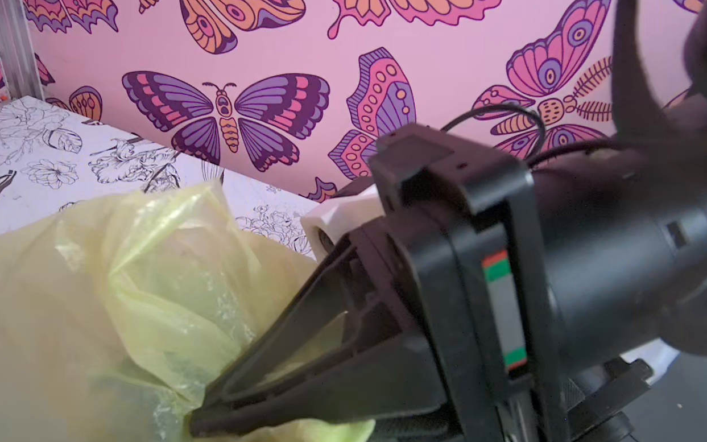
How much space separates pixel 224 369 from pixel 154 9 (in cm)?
56.1

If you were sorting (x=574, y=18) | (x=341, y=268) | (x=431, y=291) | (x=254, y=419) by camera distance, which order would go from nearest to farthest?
(x=431, y=291) → (x=254, y=419) → (x=341, y=268) → (x=574, y=18)

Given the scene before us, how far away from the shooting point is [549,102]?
1.688 feet

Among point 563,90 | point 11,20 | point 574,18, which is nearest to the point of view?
point 574,18

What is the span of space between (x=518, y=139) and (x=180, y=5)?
0.478 meters

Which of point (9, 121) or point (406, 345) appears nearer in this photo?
point (406, 345)

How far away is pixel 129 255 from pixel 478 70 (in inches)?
19.16

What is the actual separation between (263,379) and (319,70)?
480 millimetres

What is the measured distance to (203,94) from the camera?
0.579 m

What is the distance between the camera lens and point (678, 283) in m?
0.098

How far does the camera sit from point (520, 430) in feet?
0.341

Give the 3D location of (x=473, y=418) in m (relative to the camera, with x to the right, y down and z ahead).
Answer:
(0.029, 0.046, 0.093)

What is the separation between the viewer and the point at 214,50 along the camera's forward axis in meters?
0.543

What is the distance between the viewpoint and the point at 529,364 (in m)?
0.093

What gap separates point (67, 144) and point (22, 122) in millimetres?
77

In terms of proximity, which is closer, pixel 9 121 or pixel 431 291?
pixel 431 291

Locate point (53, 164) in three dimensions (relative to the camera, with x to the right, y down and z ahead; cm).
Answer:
(-39.8, -6.9, 48.5)

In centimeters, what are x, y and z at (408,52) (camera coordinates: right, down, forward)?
(6.6, -19.3, 50.7)

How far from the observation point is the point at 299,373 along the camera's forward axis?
99mm

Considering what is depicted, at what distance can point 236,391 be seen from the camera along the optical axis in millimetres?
110

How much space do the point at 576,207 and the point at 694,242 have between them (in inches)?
1.03

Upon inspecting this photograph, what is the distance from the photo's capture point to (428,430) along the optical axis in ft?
0.329

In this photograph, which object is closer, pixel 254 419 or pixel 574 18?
pixel 254 419
